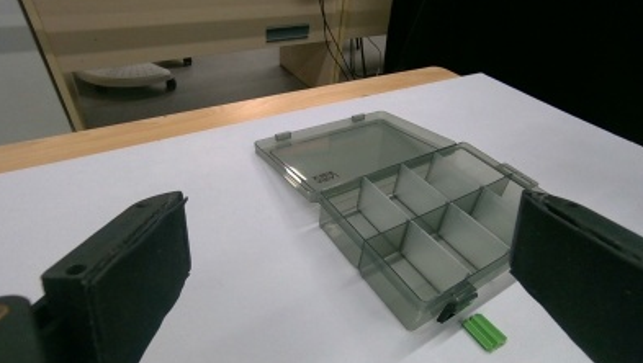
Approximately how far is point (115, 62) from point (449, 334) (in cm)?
138.7

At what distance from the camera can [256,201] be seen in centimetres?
35.3

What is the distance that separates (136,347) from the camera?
66mm

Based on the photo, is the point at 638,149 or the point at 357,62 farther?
the point at 357,62

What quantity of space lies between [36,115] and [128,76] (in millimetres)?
578

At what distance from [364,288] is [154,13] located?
1.298m

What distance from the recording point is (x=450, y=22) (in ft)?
4.085

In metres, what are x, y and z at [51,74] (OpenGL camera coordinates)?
(-0.905, 0.360, -1.162)

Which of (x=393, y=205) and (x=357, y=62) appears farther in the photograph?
(x=357, y=62)

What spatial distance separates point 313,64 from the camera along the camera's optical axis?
1895 mm

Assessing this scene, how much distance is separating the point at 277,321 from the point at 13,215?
0.261 meters

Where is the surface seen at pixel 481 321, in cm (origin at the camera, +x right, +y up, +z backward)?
(12.1, -10.5, -26.8)

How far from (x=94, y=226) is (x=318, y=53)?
1.680 meters

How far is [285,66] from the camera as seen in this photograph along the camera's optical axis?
217.3cm

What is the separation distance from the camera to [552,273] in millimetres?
80

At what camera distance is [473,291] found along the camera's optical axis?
0.833 ft

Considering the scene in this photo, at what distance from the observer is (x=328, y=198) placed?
326 mm

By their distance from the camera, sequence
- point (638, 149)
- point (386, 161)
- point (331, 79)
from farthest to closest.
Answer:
1. point (331, 79)
2. point (638, 149)
3. point (386, 161)

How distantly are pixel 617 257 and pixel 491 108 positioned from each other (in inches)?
22.30

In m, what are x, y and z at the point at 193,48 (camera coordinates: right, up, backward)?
(-0.491, 0.512, -1.352)

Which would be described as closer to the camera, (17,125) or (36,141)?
(36,141)

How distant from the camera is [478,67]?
3.845 ft

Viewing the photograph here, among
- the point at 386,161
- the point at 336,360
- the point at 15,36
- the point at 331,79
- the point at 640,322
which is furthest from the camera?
the point at 331,79
